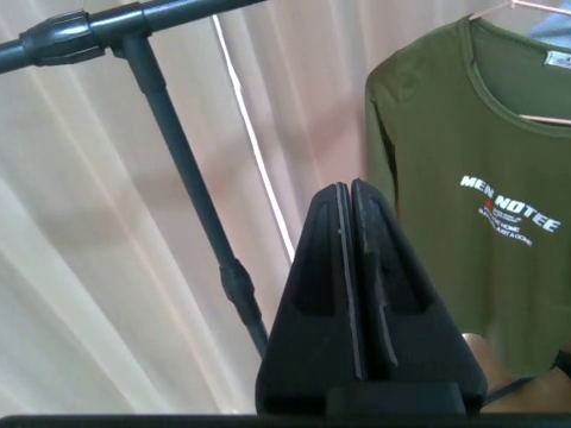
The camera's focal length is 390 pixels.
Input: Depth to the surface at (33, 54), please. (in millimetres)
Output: 344 mm
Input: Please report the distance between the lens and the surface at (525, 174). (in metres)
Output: 0.509 m
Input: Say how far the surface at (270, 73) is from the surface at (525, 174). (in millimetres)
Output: 426 mm
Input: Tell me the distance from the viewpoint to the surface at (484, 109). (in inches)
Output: 19.9 in
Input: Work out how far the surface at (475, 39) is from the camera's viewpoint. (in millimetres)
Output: 475 mm
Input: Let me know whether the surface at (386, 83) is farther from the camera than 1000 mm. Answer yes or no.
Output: no
